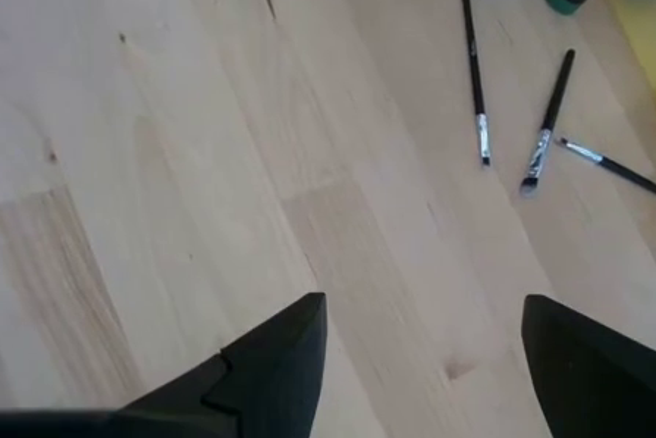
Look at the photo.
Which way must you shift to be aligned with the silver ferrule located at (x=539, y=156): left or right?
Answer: Right.
